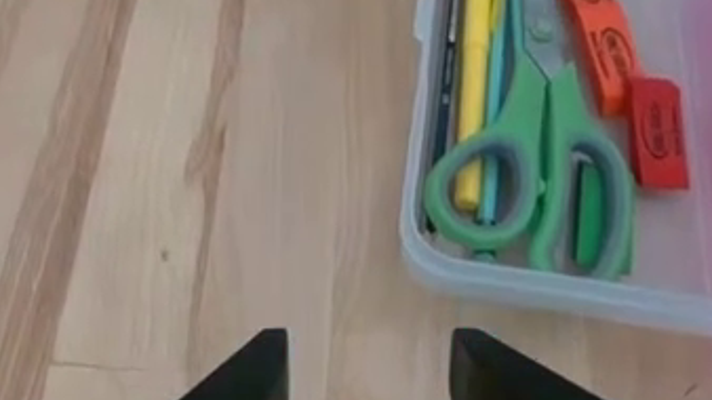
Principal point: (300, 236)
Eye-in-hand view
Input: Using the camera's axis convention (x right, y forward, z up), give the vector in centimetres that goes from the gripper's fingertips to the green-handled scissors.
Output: 8.5, 15.7, 5.9
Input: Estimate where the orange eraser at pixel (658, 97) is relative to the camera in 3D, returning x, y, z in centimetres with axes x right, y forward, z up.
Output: 14.7, 27.9, 5.7
